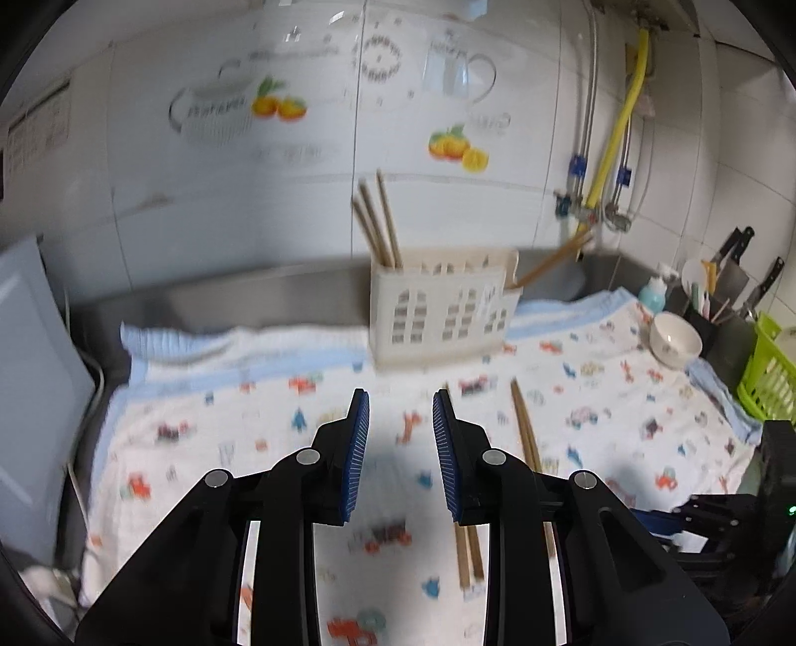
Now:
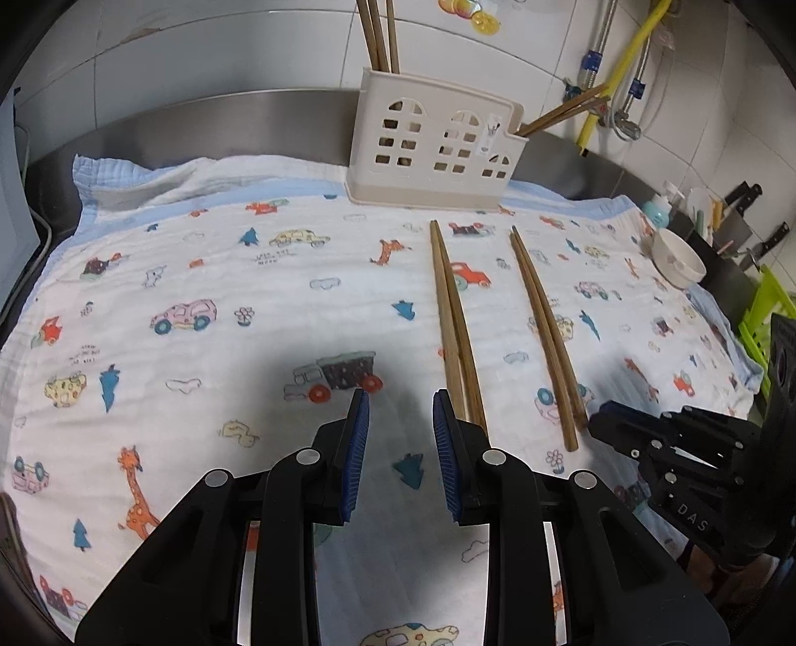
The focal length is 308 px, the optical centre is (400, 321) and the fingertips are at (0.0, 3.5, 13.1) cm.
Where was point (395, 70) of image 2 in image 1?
[398, 265]
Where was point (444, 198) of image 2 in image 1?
[453, 354]
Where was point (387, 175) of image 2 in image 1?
[403, 349]
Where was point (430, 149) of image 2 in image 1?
[436, 325]
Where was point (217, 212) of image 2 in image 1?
[265, 389]
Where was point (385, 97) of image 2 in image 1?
[393, 292]
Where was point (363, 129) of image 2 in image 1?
[379, 314]
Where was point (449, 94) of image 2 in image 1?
[448, 278]
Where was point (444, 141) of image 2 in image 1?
[448, 316]
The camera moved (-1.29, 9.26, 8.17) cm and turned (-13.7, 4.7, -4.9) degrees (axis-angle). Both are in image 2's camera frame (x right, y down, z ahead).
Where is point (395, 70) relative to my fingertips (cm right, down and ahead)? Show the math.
In image 1: (398, 265)
Lens distortion: too large to triangulate
Depth by eye ≈ 20.3 cm
Right of the camera ≈ -0.4 cm
Down from the camera ≈ -22.0 cm
Offset = (right, down, depth) - fingertips = (-0.4, -22.0, 20.3) - (0.0, 3.5, 13.1) = (-0.4, -25.5, 7.2) cm
Would the fingertips close on that exact spot? no
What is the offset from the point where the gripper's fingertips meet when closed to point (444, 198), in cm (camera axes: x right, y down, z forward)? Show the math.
In image 1: (453, 354)
Lens distortion: too large to triangulate
Depth by eye ≈ 32.2 cm
Right of the camera ≈ 4.9 cm
Down from the camera ≈ -13.8 cm
Offset = (right, down, depth) - fingertips = (4.9, -13.8, 32.2) - (0.0, 3.5, 13.1) = (4.9, -17.3, 19.1) cm
Would the fingertips close on that exact spot? no
